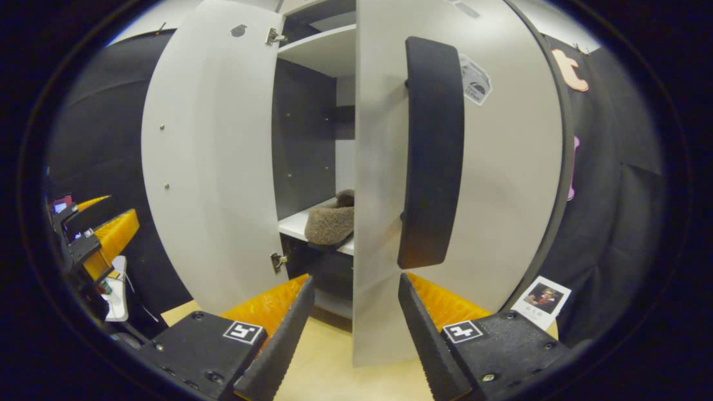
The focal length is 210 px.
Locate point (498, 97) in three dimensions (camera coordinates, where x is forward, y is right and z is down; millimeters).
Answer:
(148, 144, -117)

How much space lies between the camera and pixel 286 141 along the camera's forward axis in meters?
0.43

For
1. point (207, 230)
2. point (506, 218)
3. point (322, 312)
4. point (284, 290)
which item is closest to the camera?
point (284, 290)

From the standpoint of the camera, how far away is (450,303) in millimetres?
96

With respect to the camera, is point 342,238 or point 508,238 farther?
point 342,238

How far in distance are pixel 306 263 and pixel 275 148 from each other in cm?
35.9

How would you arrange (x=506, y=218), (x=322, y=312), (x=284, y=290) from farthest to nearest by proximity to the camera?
1. (x=322, y=312)
2. (x=506, y=218)
3. (x=284, y=290)

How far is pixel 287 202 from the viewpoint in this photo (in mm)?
468

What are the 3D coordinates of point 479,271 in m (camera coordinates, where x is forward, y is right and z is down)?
(0.215, 0.156, 0.103)

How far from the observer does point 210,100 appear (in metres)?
0.24

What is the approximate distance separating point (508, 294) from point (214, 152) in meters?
0.54

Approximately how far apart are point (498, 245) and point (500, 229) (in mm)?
25

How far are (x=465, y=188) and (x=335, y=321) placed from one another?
1.729 ft

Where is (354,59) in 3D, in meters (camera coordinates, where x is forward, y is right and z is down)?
(0.410, -0.003, -0.404)

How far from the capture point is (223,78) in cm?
24.5

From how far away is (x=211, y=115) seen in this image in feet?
0.82

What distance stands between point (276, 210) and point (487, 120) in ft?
1.42

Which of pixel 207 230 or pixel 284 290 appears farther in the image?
pixel 207 230

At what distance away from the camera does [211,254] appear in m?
0.29

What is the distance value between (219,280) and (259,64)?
1.618 ft

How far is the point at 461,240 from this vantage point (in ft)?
0.67

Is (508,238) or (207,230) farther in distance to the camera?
(207,230)

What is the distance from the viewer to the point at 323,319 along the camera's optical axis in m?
0.49
